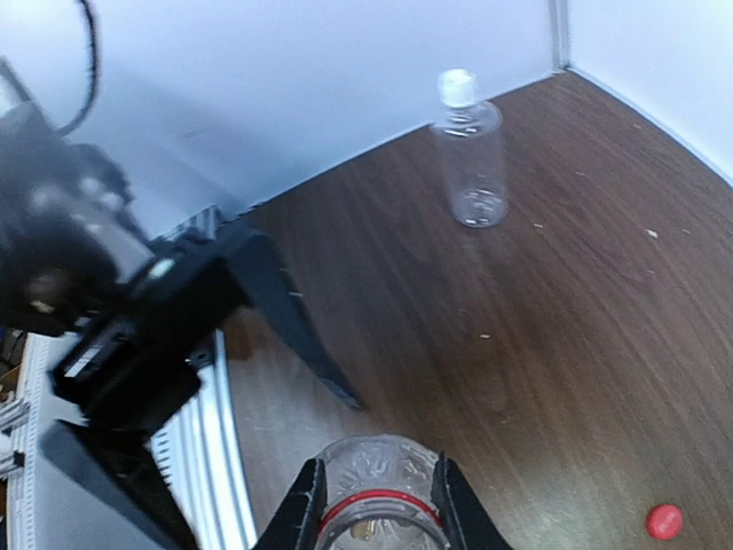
[request] Distance of the spot at pixel [517, 126] from the lens? Answer in cm. Tell me briefly.
[reply] 53.4 centimetres.
[request] How far off is the spot at pixel [135, 107] from whoever took this picture? Answer in cm. Answer in a sentence.
[reply] It's roughly 46.5 centimetres from the lens.
[request] Is distance camera to the spot at pixel [341, 217] smaller than 100 centimetres?
[reply] yep
